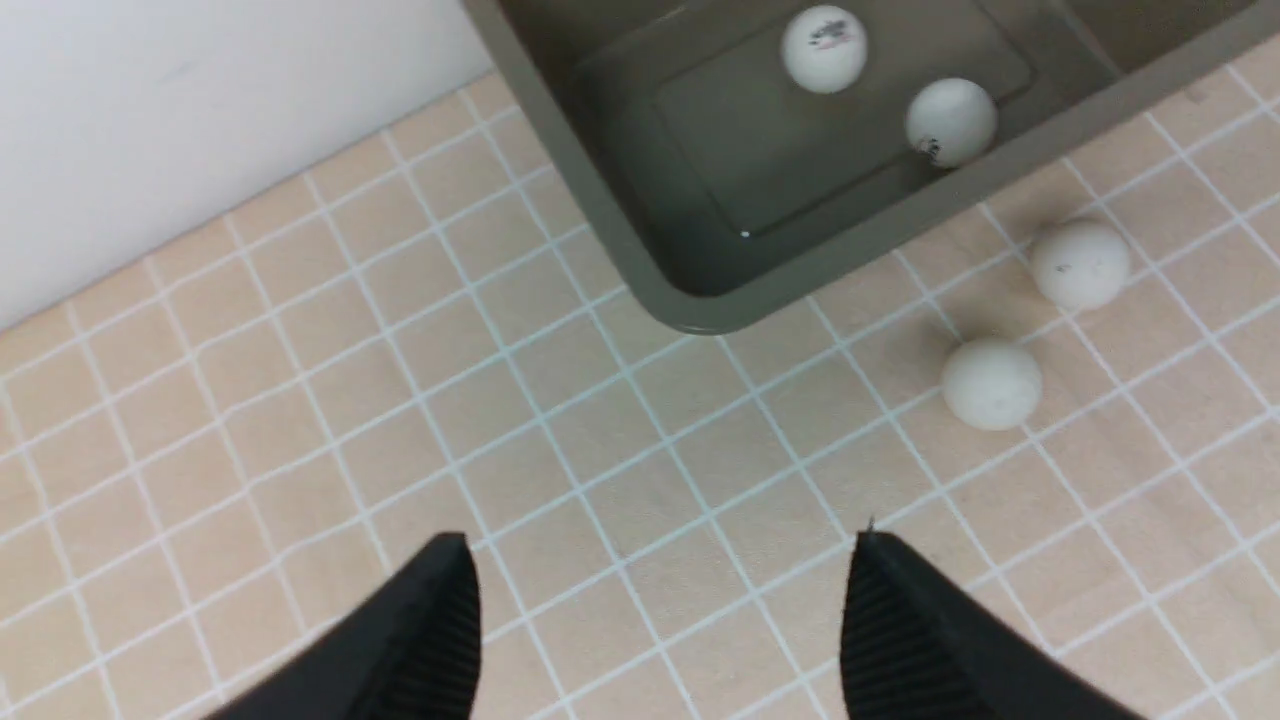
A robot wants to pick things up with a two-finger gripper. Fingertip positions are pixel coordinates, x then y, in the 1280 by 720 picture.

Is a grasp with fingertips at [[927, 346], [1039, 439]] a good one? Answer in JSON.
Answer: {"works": true}

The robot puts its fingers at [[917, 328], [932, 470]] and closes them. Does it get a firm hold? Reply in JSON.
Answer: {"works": false, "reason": "slips"}

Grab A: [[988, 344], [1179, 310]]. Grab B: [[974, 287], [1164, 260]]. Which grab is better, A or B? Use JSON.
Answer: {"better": "B", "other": "slips"}

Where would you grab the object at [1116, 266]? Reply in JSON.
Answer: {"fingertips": [[1012, 235], [1128, 317]]}

